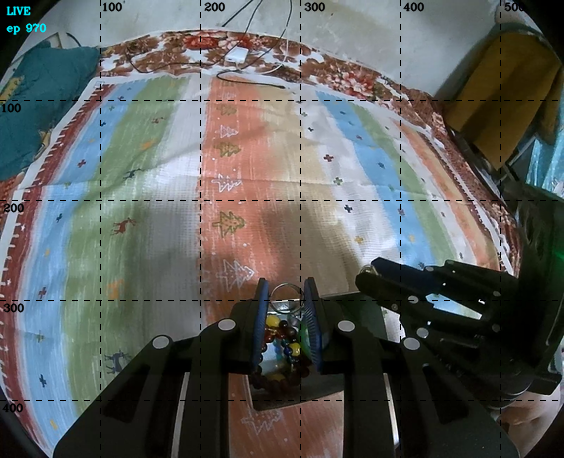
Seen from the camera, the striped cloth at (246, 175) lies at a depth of 318 mm.
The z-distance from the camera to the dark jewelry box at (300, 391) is 172 mm.
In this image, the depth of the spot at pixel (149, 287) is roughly 194 mm.
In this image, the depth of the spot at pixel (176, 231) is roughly 238 mm.
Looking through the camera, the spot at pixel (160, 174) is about 262 mm away.
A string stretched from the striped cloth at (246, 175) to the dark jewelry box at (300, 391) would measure 293 mm.
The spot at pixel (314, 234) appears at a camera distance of 301 mm.
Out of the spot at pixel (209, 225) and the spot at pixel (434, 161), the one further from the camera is the spot at pixel (434, 161).
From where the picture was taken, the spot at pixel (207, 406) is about 39 mm away.
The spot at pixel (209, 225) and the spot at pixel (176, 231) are 43 mm apart.
